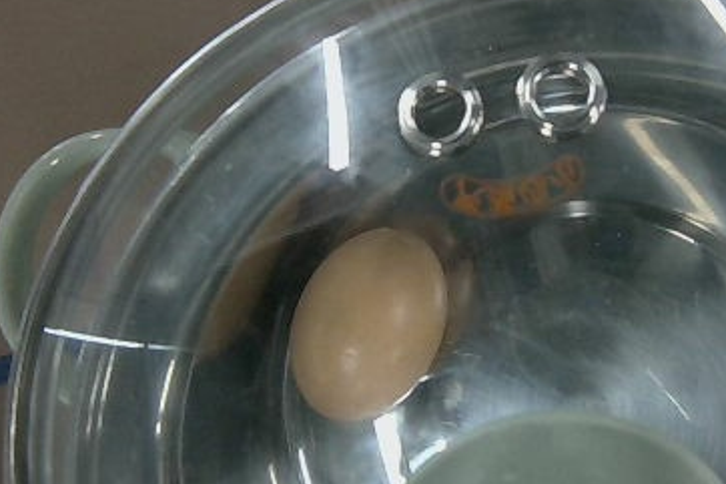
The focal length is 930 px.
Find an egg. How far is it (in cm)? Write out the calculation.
Position in the image: (372, 314)
Edges: (323, 415), (413, 235)
Size in the image = √((413 - 323)² + (415 - 235)²) = 201 px
True size ≈ 5.6 cm
Depth = focal length × true size / size in the image = 930 × 5.6 / 201 = 25.9 cm
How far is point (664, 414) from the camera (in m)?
0.266
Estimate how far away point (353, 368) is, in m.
0.249
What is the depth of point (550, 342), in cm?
26.2
